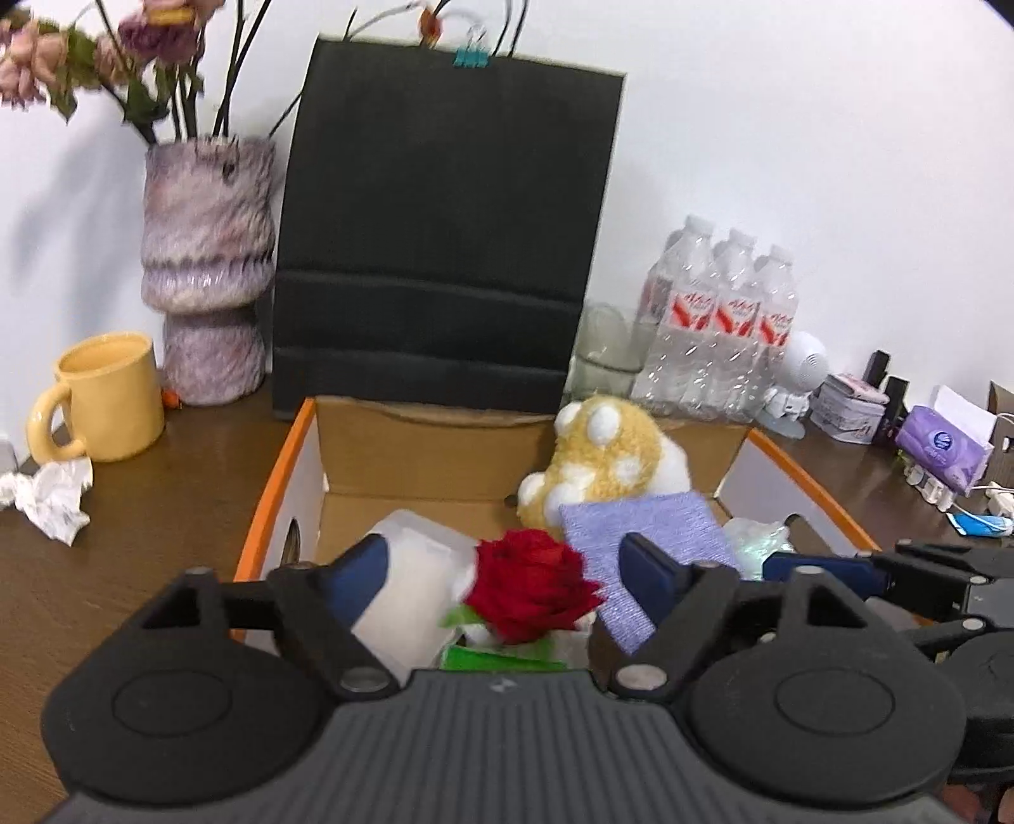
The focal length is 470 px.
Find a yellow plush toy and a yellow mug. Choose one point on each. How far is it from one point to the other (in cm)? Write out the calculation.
Yellow plush toy: pixel (610, 453), depth ≈ 26.1 cm
Yellow mug: pixel (107, 390), depth ≈ 26.1 cm
Gap across the image ≈ 35.9 cm
Depth gap = 26.1 − 26.1 = 0.0 cm
Straight-line distance = √(gap across the image² + depth gap²) = √(35.9² + 0.0²) = 35.9 cm
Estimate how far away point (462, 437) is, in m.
0.305
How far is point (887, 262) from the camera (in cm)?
52.6
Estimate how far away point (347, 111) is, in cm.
29.1
